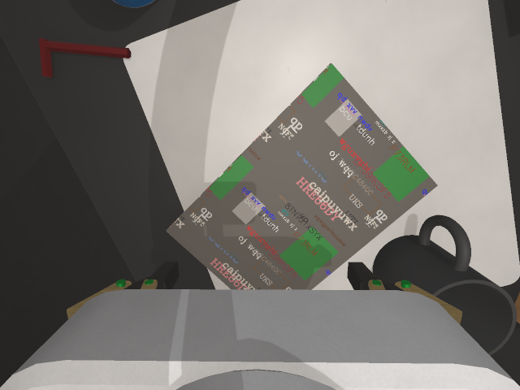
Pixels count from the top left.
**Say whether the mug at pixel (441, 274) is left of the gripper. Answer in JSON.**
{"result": false}

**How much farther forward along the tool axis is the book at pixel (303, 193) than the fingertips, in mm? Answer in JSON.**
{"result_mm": 112}

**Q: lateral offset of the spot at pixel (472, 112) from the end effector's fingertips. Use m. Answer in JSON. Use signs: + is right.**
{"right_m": 0.204}

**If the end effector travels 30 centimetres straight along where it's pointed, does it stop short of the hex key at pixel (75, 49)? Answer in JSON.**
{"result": false}

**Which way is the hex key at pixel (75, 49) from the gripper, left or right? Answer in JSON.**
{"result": "left"}

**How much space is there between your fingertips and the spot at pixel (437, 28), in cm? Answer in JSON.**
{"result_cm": 26.8}

